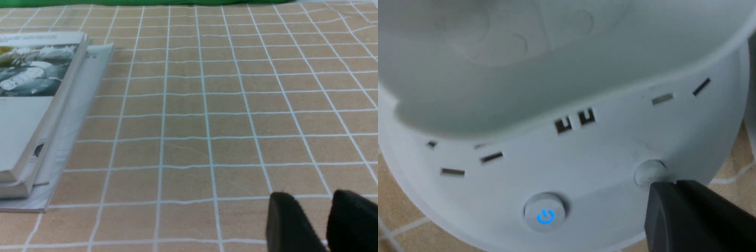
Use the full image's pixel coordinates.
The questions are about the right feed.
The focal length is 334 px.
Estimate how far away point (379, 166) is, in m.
0.14
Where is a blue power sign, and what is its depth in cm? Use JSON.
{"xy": [546, 213], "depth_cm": 12.1}
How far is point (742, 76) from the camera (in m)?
0.12
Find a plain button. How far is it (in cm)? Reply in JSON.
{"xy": [648, 171], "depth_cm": 12.5}
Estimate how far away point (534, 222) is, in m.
0.12
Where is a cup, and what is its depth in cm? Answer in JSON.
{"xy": [532, 59], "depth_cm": 10.6}
